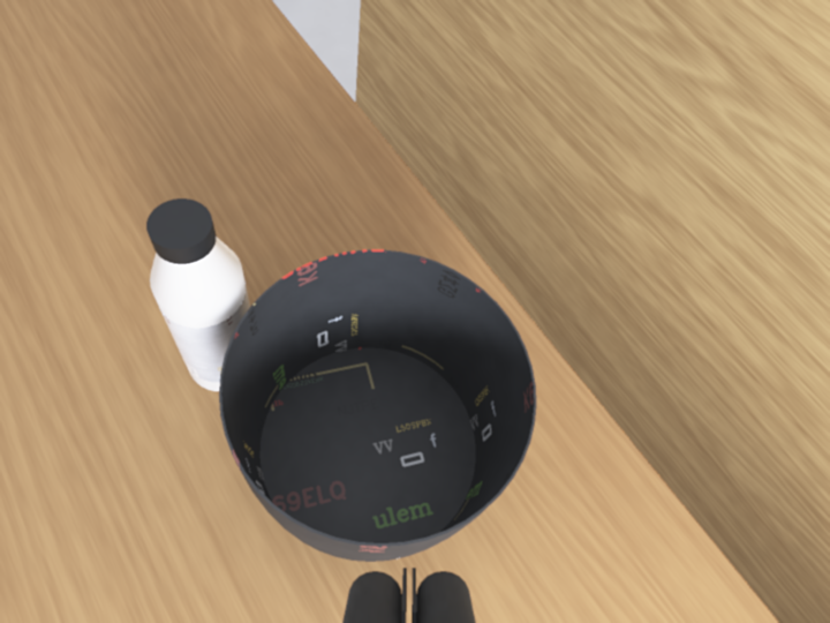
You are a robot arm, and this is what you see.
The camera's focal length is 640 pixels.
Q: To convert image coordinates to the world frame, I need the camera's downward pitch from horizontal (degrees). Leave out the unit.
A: 60
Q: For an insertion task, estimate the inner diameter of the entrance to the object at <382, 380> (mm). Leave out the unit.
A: 157
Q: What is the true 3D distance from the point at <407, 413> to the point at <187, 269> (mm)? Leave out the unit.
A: 180
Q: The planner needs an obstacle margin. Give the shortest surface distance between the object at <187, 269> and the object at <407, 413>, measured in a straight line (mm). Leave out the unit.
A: 13
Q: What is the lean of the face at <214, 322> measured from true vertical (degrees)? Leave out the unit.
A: 0
